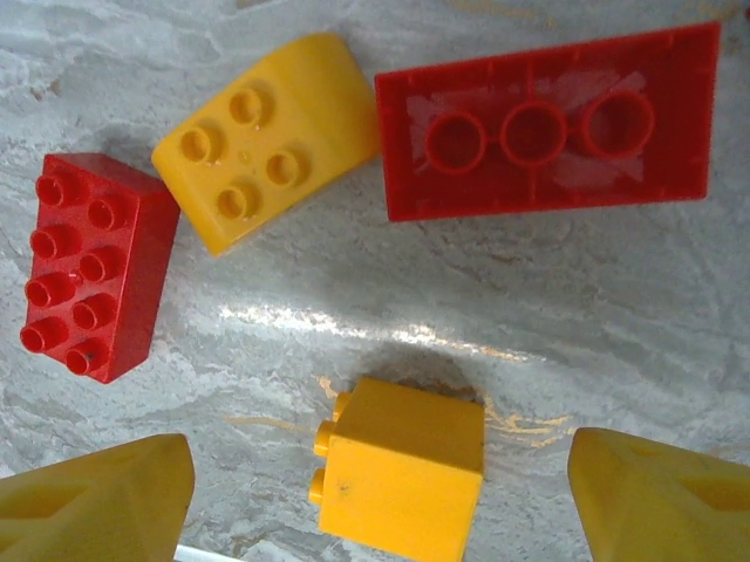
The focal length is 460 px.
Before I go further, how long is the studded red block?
6.5 centimetres

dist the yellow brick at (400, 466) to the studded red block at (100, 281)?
9.6 centimetres

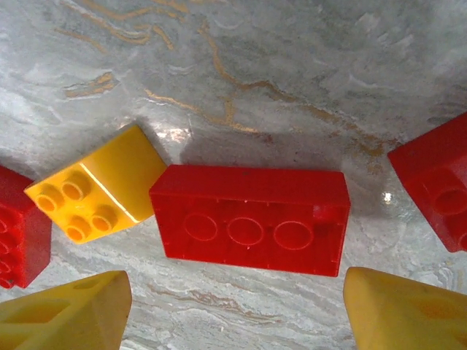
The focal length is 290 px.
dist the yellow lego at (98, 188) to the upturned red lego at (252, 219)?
5.7 centimetres

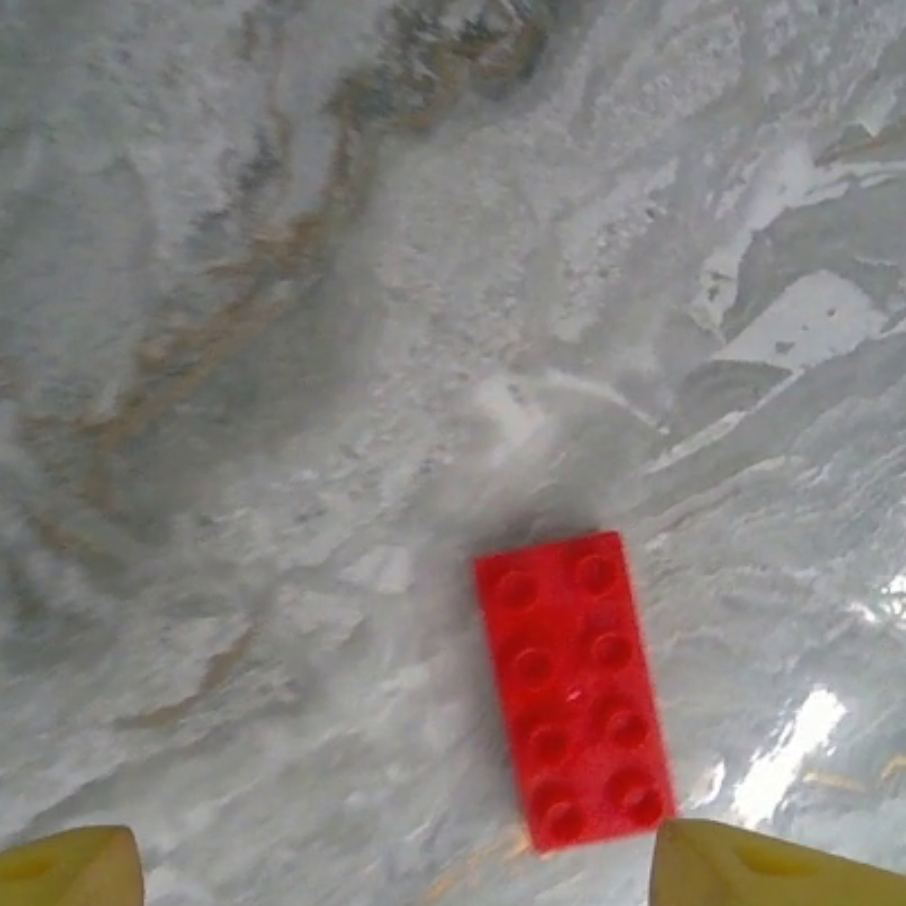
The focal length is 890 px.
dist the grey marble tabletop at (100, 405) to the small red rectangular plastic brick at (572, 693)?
12.5 centimetres

